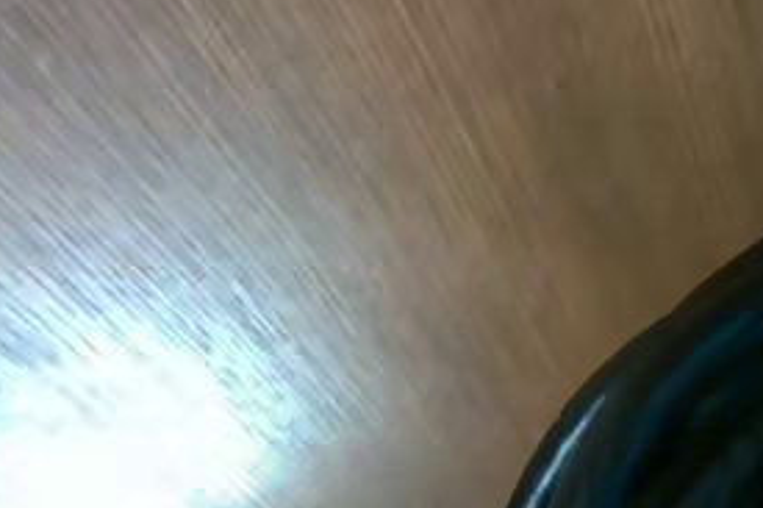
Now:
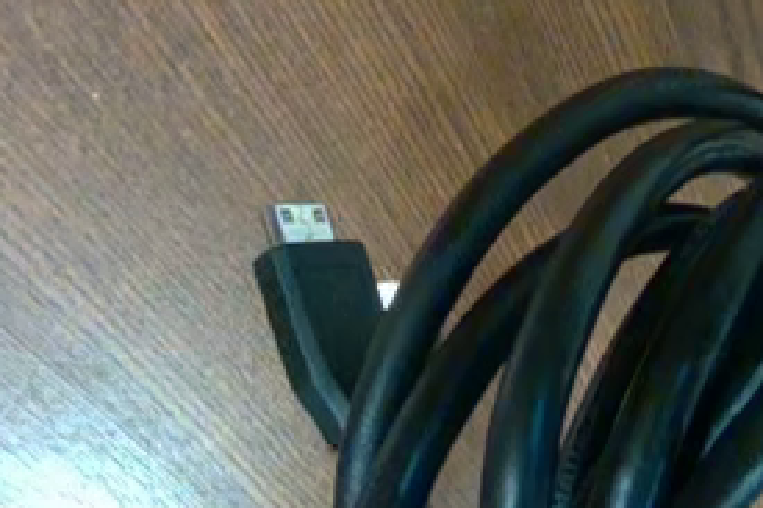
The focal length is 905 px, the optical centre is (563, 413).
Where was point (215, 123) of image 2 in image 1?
[184, 102]
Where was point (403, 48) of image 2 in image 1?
[410, 29]
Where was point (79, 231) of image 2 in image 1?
[25, 211]
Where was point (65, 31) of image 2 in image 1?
out of view
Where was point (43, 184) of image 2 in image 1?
out of view
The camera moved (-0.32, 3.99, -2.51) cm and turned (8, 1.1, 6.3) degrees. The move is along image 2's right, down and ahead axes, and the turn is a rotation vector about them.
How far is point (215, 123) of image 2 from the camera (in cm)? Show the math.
Same point in image 1: (184, 102)
Lens distortion: small
Without the rotation = (184, 102) rotated by (-8, -1.1, -6.3) degrees = (152, 278)
Shift in y = 278 − 123 = 155 px
Pixels from centre = 278 − 413 = -135 px
Depth = (focal length × move down − pixels from centre × move ahead) ÷ shift = (905 × 3.99 − (-135) × (-2.51)) ÷ 155 = (3610.95 − 338.85) ÷ 155 = 3272.1 ÷ 155 = 21.1 cm
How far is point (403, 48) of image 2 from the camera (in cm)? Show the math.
Same point in image 1: (410, 29)
Lens distortion: small
Without the rotation = (410, 29) rotated by (-8, -1.1, -6.3) degrees = (367, 188)
Shift in y = 188 − 48 = 140 px
Pixels from centre = 188 − 413 = -225 px
Depth = (focal length × move down − pixels from centre × move ahead) ÷ shift = (905 × 3.99 − (-225) × (-2.51)) ÷ 140 = (3610.95 − 564.75) ÷ 140 = 3046.2 ÷ 140 = 21.8 cm
